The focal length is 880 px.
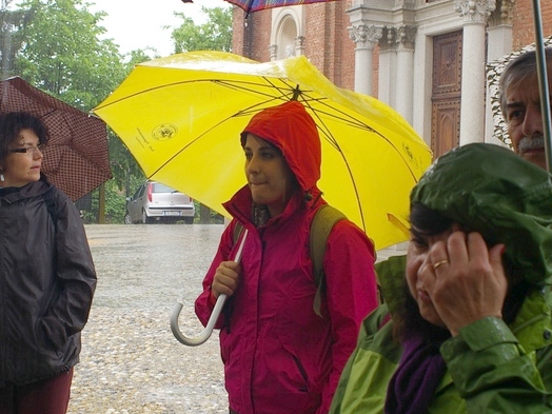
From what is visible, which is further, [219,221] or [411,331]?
[219,221]

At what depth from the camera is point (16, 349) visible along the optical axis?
11.7ft

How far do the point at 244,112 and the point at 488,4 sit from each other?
12283 millimetres

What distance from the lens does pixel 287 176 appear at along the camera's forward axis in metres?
3.29

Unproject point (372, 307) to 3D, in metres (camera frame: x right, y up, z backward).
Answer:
(0.33, -0.34, -3.08)

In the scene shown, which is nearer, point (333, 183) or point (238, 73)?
point (238, 73)

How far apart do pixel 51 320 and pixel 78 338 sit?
0.33 meters

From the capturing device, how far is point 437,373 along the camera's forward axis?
1.70 metres

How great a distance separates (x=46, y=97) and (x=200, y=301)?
47.3 inches

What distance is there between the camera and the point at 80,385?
7667 millimetres

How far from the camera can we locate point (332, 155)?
12.7 ft

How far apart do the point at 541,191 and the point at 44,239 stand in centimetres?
254

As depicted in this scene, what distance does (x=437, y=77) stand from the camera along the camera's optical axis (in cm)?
1759

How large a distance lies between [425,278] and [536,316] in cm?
21

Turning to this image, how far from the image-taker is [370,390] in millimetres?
1936

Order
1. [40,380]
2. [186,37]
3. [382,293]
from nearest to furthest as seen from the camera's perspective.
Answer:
1. [382,293]
2. [40,380]
3. [186,37]

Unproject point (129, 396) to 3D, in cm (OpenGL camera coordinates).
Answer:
(-122, -157, -729)

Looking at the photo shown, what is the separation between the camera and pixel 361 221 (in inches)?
151

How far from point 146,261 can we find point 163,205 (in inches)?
611

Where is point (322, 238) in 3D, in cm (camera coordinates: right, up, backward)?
(16, -11, -312)

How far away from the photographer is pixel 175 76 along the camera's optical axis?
3806 mm

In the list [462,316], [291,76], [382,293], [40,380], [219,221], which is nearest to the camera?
[462,316]

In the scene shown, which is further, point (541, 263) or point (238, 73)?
point (238, 73)
